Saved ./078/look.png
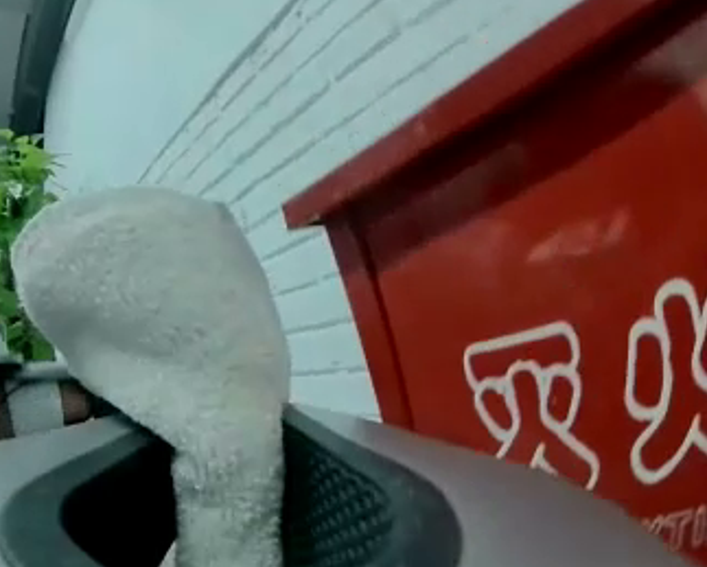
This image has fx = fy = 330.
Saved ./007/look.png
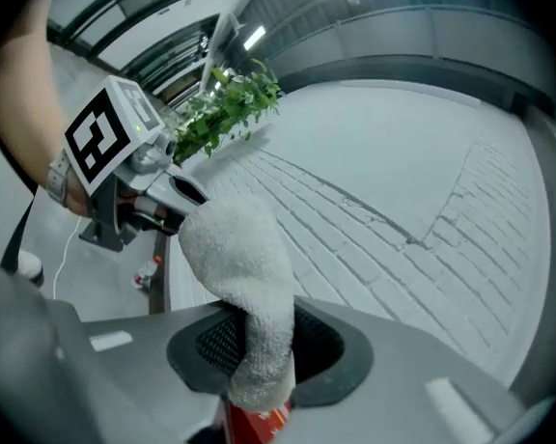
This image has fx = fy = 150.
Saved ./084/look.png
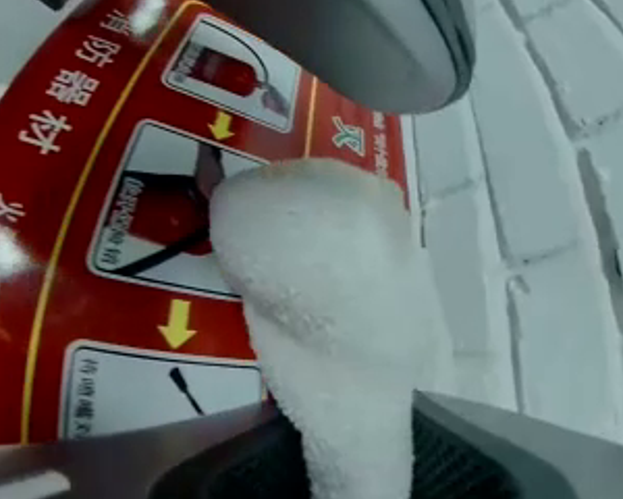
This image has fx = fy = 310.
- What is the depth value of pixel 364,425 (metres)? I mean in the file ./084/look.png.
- 0.082m
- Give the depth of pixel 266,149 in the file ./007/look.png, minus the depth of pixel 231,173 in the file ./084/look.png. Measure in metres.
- 0.840m
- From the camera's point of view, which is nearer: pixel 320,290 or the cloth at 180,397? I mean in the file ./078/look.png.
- the cloth at 180,397
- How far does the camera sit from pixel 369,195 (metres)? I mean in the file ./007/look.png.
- 0.437m
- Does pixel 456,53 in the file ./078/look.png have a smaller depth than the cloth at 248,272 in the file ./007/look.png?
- no
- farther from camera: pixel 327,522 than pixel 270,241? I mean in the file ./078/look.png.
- no
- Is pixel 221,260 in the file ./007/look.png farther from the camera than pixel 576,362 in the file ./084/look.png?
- no
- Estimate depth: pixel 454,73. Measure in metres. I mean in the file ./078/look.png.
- 0.341m
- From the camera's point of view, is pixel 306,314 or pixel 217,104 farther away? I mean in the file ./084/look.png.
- pixel 217,104
